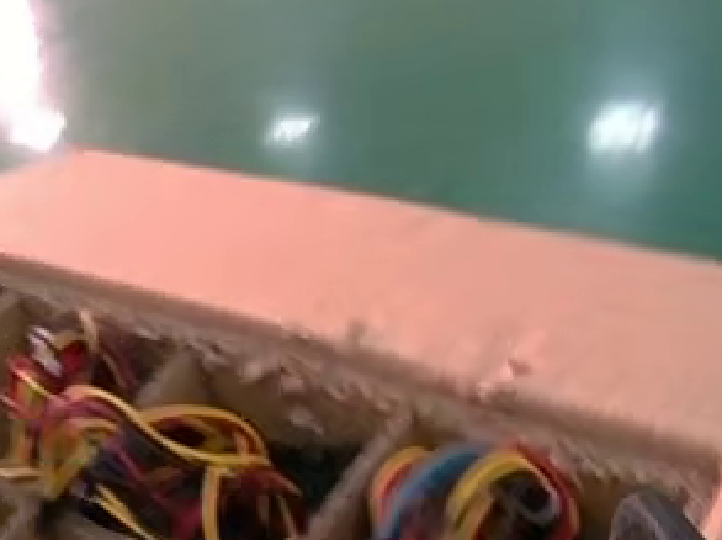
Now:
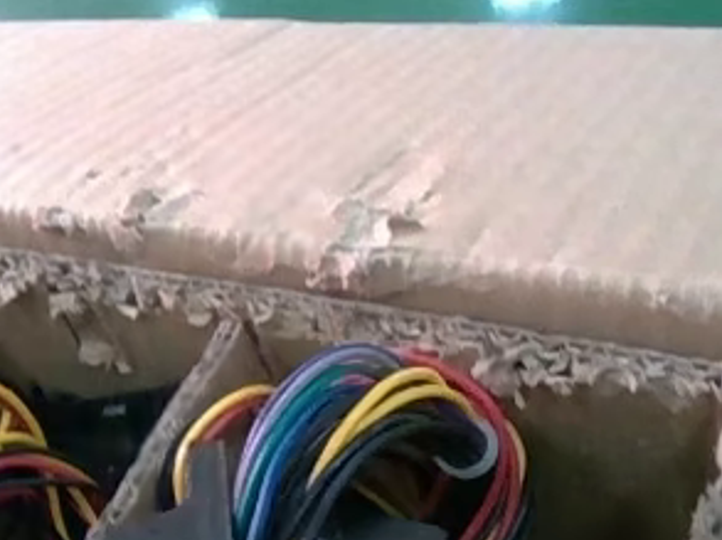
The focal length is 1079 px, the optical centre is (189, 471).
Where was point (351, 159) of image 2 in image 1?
[488, 320]
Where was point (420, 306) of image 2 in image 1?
[523, 417]
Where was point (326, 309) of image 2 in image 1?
[465, 411]
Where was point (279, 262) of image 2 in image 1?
[442, 380]
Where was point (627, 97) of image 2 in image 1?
[666, 308]
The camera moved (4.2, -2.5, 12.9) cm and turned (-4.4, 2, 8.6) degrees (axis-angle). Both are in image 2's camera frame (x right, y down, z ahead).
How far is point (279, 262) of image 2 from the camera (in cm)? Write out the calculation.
Match in image 1: (442, 380)
Lens distortion: small
Corrected for the turn = (442, 380) rotated by (4.4, -2, -8.6) degrees = (383, 263)
Disparity in x = 383 - 279 = 104 px
Pixels from centre = 383 - 189 = 194 px
Depth = (focal length * move right - pixels from centre * move ahead) / disparity = (1079 * 4.2 - 194 * 12.9) / 104 = (4531.8 - 2502.6) / 104 = 2029.2 / 104 = 19.5 cm
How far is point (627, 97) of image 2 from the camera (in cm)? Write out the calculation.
Match in image 1: (666, 308)
Lens distortion: small
Corrected for the turn = (666, 308) rotated by (4.4, -2, -8.6) degrees = (594, 158)
Disparity in y = 158 - 97 = 61 px
Pixels from centre = 158 - 471 = -313 px
Depth = (focal length * move down - pixels from centre * move ahead) / disparity = (1079 * (-2.5) - (-313) * 12.9) / 61 = (-2697.5 - (-4037.7)) / 61 = 1340.2 / 61 = 22.0 cm
